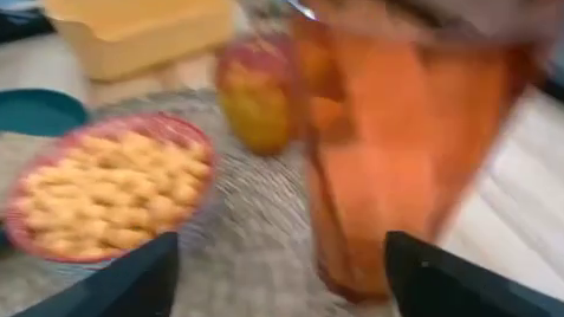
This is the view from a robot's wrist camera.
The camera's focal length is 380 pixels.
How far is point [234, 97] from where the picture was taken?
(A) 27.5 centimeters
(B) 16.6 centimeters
(A) 27.5 centimeters
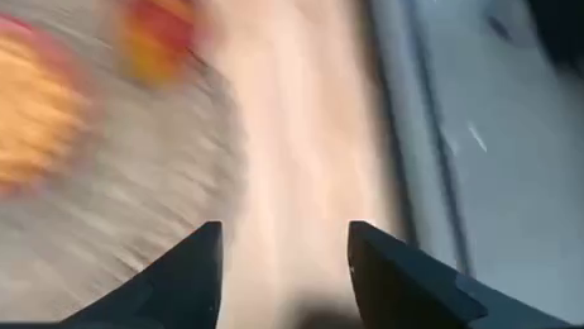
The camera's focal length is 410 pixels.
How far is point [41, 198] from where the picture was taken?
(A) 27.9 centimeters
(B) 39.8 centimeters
(A) 27.9 centimeters
